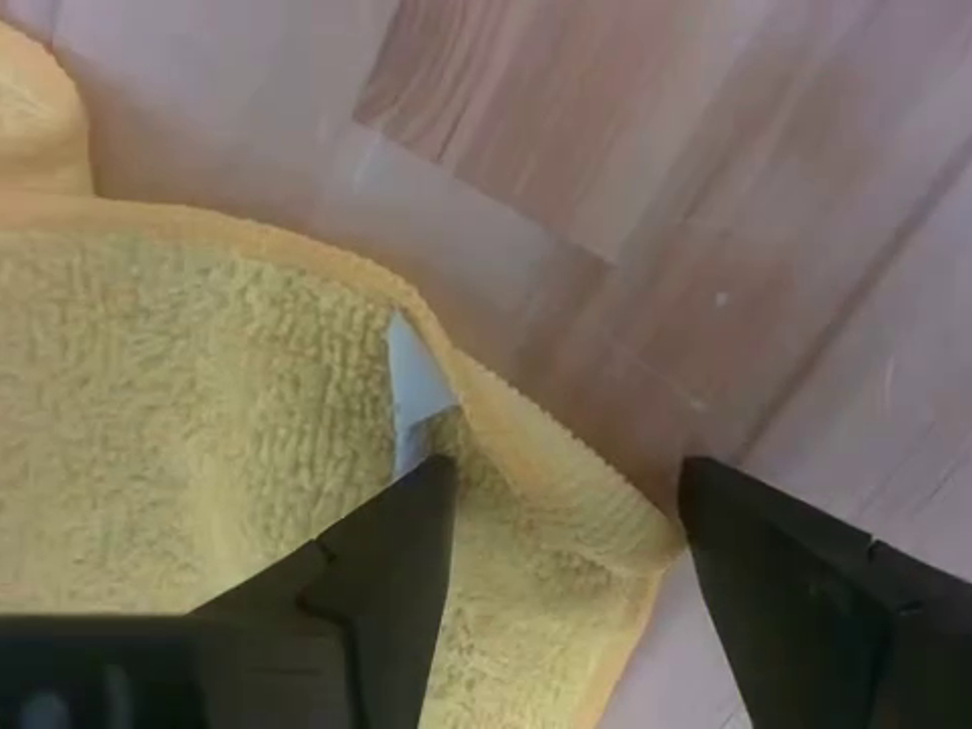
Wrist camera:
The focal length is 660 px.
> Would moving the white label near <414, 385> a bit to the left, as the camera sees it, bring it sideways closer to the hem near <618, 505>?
no
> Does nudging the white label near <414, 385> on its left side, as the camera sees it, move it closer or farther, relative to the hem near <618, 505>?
closer
